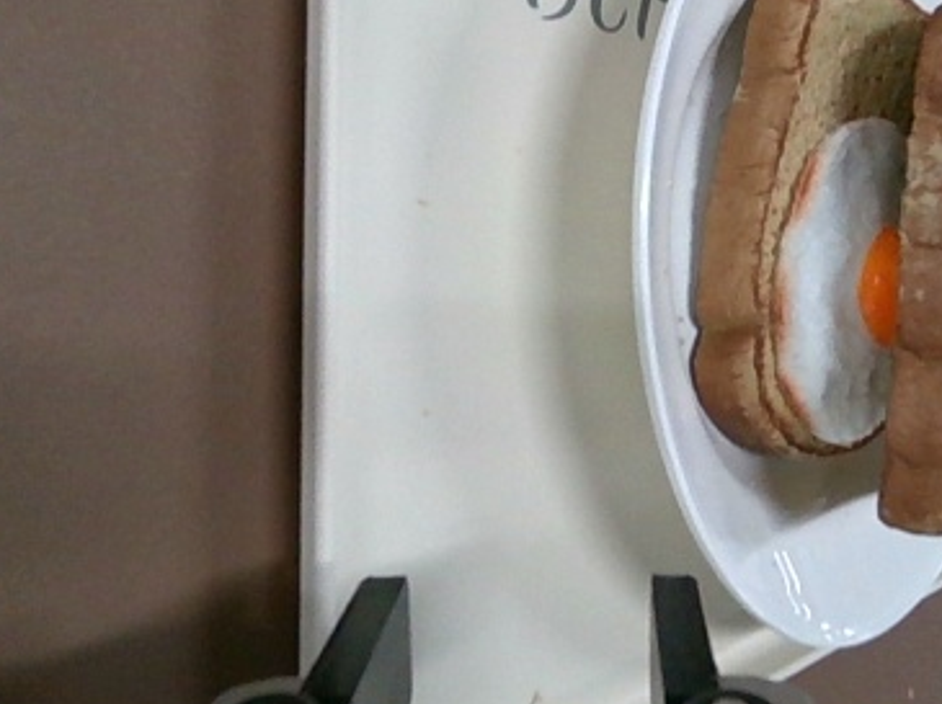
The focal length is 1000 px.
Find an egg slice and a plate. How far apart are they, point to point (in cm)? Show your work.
Egg slice: pixel (837, 254), depth: about 26.7 cm
Plate: pixel (793, 532), depth: about 28.2 cm
Offset across the image: about 7.9 cm
Depth offset = 28.2 - 26.7 = 1.5 cm
Total distance = sqrt(offset across the image^2 + depth offset^2) = sqrt(7.9^2 + 1.5^2) = 8.0 cm
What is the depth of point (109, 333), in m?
0.158
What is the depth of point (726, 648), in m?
0.288
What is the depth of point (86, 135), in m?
0.156
